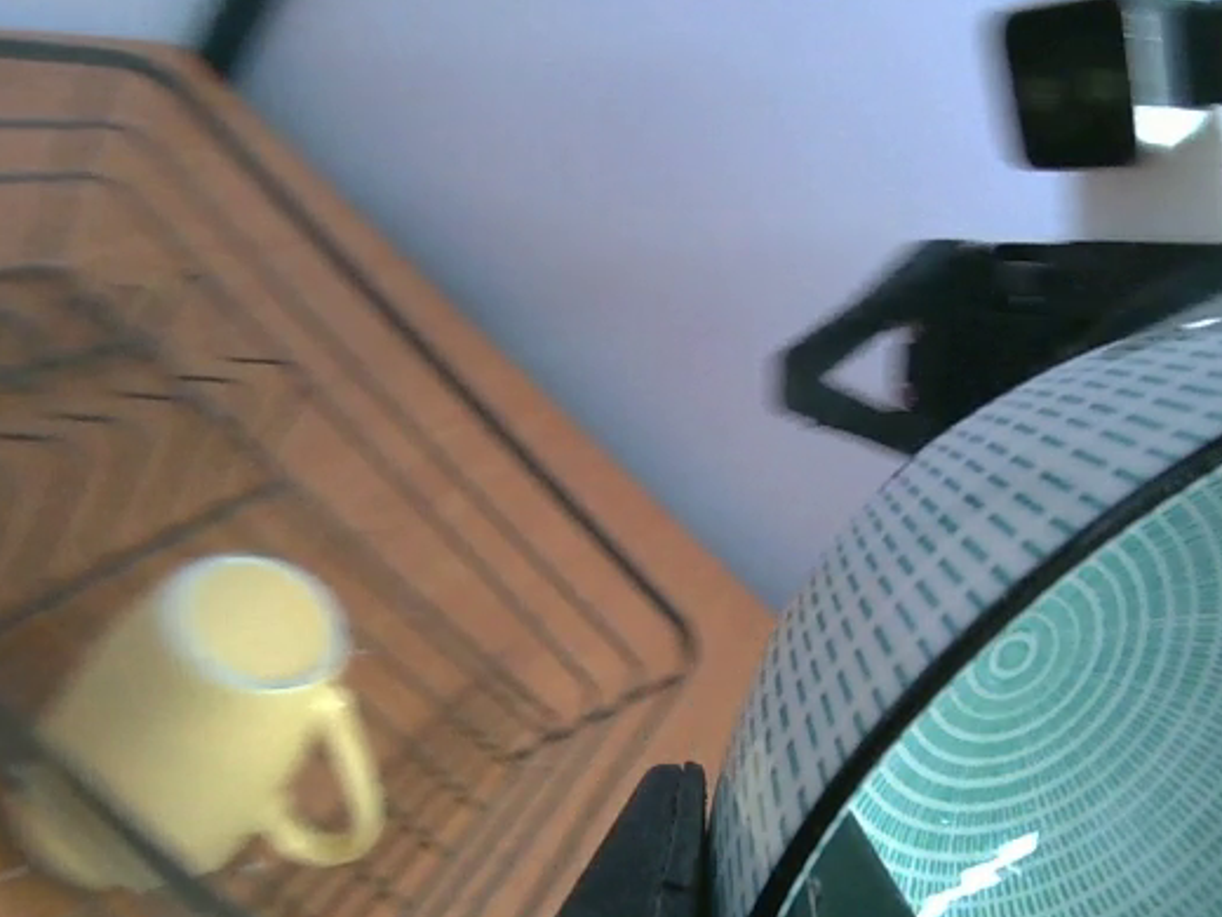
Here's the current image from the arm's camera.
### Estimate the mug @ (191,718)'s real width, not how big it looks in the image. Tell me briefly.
4.7 inches

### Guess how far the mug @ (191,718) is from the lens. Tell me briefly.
Depth: 11.0 inches.

